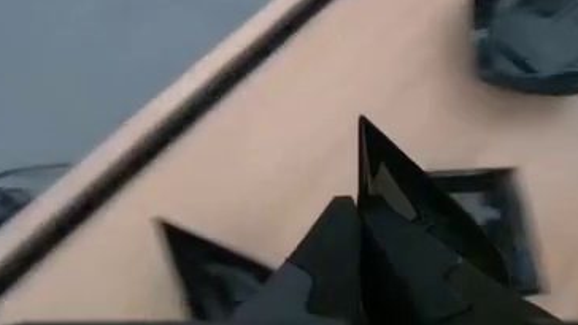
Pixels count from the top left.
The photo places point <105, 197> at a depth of 265 mm.
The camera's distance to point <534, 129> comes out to 290 mm.
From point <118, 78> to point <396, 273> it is 1247 mm.
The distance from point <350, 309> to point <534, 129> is 267 mm.
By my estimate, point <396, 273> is 74 mm from the camera.
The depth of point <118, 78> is 1229 mm.
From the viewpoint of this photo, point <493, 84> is 283 mm away.
